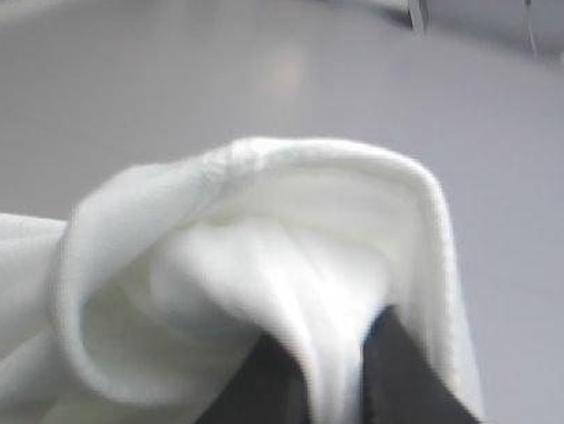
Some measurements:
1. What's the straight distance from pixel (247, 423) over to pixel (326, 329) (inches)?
1
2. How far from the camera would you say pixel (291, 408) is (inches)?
3
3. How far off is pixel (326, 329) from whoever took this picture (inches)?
4
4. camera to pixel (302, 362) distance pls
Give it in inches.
4
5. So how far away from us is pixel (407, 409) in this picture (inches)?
3
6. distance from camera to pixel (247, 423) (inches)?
3
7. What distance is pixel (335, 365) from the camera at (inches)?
4
